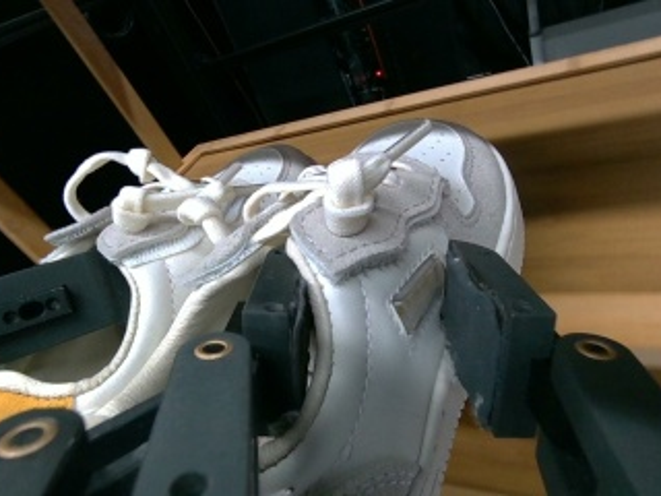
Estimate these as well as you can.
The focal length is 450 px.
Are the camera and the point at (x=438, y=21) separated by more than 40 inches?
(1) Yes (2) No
1
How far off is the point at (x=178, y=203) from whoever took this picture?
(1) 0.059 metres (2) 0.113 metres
2
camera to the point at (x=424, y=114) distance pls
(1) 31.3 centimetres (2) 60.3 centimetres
1
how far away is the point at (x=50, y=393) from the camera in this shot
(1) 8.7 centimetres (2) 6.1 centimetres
1
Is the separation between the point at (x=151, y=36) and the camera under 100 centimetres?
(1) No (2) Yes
1
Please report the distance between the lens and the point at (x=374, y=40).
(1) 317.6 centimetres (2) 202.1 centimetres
2
